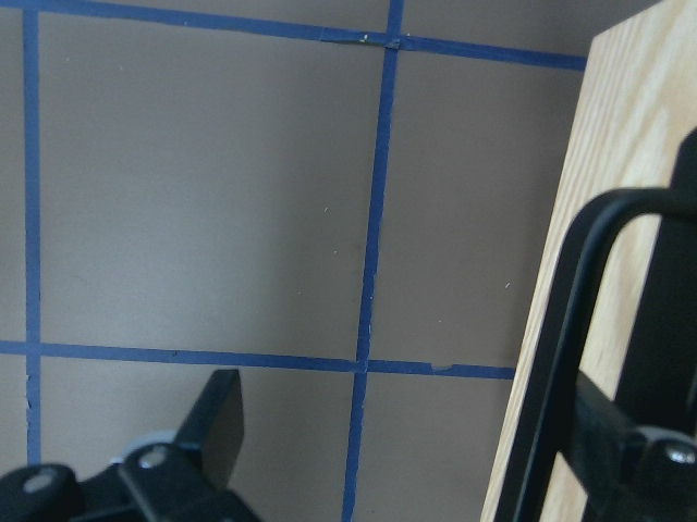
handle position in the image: (561, 327)
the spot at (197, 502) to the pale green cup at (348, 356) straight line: not in frame
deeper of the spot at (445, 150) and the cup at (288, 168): not in view
